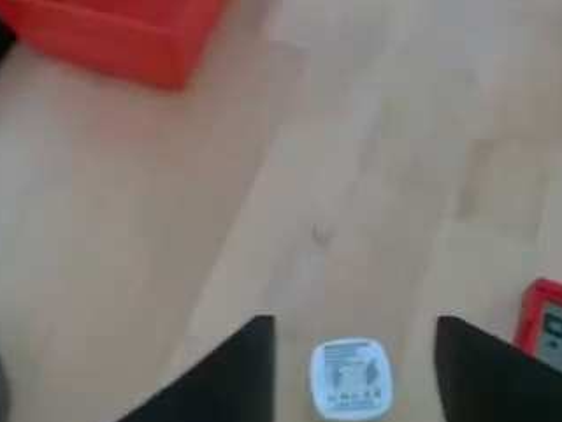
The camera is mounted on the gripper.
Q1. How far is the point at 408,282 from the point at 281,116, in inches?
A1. Estimated: 4.4 in.

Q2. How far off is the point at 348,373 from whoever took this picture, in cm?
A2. Looks like 20.8 cm.

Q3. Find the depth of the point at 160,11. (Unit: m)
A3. 0.340 m from the camera.

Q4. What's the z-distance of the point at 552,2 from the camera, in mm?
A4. It's about 351 mm away.

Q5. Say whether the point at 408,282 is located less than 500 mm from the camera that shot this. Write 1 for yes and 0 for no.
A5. 1

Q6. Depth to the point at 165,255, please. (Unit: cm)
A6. Estimated at 26.7 cm.

